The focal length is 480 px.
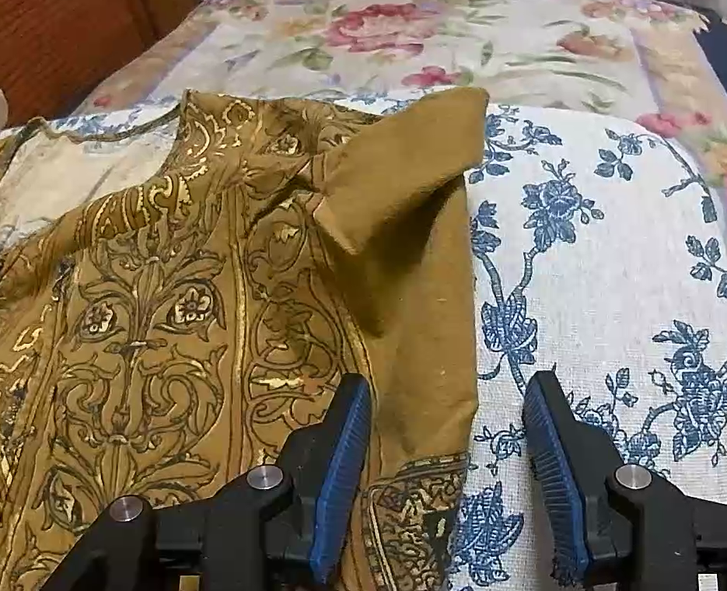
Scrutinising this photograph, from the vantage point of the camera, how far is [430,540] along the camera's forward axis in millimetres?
96

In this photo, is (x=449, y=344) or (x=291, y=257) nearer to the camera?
(x=449, y=344)

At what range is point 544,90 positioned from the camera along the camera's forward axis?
67.5 centimetres

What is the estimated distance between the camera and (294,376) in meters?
0.13

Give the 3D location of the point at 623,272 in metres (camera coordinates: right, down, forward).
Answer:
(0.082, -0.007, 0.137)

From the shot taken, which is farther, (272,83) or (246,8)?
(246,8)

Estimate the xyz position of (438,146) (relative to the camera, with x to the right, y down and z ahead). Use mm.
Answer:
(22, -45, 138)

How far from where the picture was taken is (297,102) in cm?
20.6

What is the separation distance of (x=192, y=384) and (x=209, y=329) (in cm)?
2.0

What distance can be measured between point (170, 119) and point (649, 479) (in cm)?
26.2

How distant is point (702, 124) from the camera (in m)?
0.58

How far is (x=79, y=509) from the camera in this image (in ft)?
0.37

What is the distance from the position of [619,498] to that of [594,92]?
2.509 ft

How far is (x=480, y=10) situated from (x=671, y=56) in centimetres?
43.6

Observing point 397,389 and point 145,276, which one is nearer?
point 397,389

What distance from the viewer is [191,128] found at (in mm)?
223

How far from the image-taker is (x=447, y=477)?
10.4 centimetres
